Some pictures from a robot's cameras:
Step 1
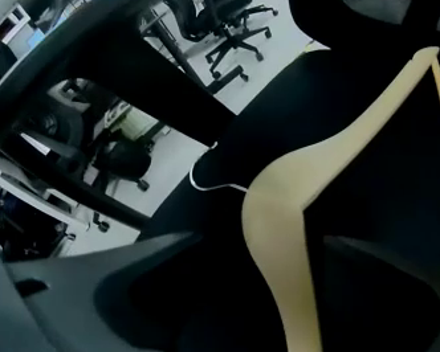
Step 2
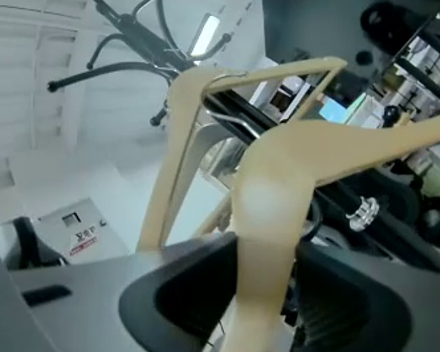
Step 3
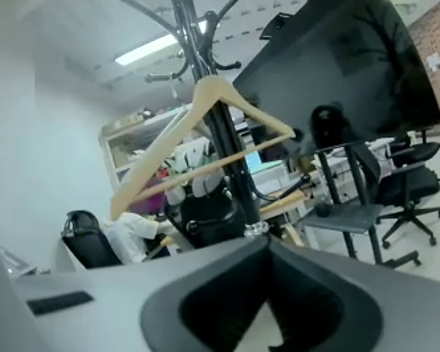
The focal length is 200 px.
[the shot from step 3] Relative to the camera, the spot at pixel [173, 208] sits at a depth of 43.0in.
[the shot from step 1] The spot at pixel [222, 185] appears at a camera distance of 7.2in.
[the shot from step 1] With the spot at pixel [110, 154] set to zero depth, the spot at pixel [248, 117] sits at -35.1in.
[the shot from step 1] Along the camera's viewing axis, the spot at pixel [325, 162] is 5.5in out.
